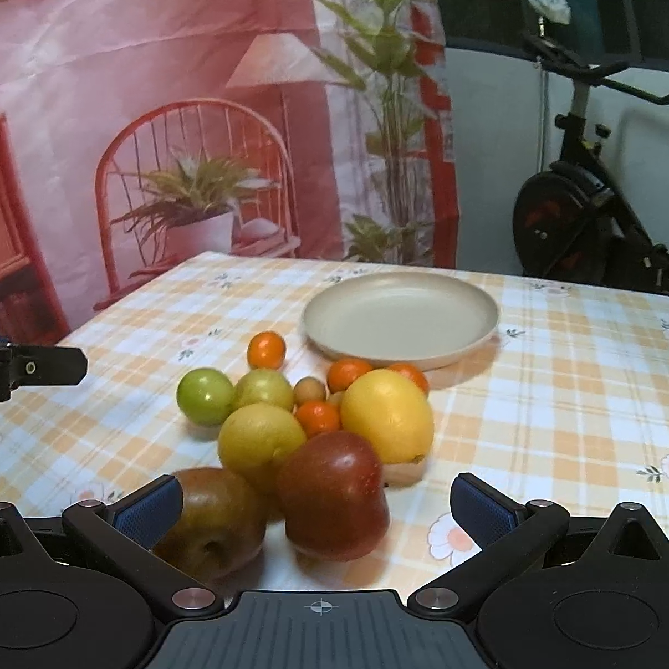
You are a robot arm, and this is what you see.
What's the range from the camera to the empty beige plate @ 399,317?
42.1 cm
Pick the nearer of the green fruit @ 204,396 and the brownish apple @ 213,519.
the brownish apple
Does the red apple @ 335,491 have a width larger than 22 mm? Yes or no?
yes
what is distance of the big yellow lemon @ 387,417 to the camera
24.3 cm
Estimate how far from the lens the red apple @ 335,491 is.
18.7 cm
